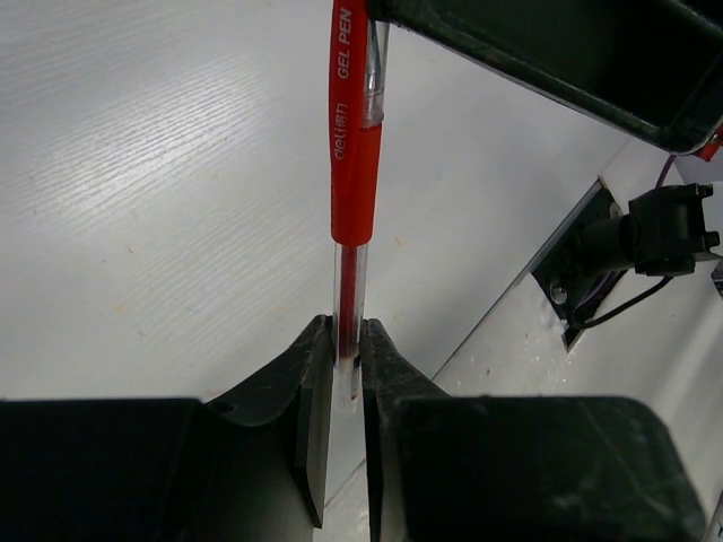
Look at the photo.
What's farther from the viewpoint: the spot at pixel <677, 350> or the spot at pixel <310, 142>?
spot at pixel <677, 350>
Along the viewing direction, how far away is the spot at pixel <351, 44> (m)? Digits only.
0.08
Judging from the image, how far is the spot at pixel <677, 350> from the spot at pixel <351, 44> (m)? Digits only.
0.74
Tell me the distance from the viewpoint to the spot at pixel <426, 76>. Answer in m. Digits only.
0.45
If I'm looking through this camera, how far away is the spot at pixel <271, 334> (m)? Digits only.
0.34
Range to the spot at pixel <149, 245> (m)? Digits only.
0.30
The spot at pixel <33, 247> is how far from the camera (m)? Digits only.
0.27
